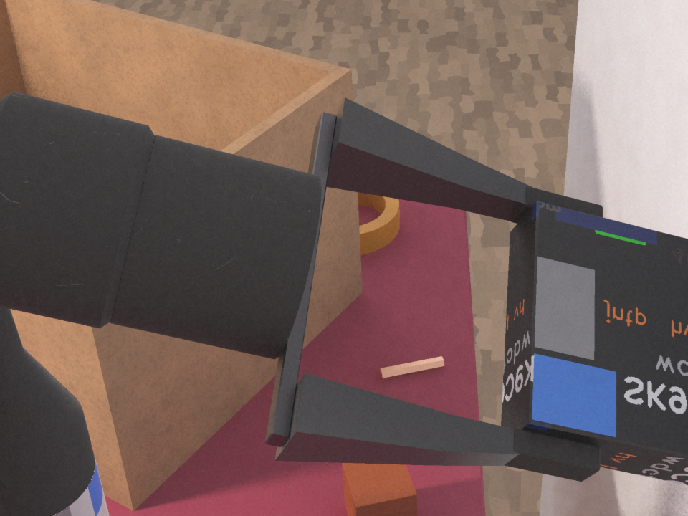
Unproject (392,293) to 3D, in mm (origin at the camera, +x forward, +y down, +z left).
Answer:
(1023, 32, -43)

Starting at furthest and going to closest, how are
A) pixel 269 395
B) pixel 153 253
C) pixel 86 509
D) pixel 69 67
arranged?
pixel 69 67 > pixel 269 395 > pixel 86 509 > pixel 153 253

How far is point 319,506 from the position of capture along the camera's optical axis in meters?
0.82

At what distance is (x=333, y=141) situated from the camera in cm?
43.0

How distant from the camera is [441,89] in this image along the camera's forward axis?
2.94 meters

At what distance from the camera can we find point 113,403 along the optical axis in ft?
2.53

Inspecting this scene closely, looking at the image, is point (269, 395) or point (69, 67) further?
point (69, 67)

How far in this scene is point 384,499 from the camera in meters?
0.77

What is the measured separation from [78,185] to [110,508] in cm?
52.2

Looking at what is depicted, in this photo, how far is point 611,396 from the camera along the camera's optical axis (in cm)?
40.4

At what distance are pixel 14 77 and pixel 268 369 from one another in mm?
422

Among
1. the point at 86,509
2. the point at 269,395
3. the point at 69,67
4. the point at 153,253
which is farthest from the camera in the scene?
the point at 69,67

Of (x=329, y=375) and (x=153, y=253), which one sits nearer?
(x=153, y=253)

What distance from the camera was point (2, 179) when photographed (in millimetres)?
355

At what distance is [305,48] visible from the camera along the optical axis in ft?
10.41

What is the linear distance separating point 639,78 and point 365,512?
35.5 centimetres

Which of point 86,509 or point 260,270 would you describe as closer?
point 260,270

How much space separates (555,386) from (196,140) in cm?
68.3

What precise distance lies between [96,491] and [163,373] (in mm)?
159

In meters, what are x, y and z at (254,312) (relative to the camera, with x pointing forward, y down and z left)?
(0.378, 0.018, 0.029)

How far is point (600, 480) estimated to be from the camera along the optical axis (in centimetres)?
99.9

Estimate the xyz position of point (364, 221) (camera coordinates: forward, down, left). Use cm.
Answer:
(111.8, -3.6, -2.0)

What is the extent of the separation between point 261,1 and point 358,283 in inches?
101.10
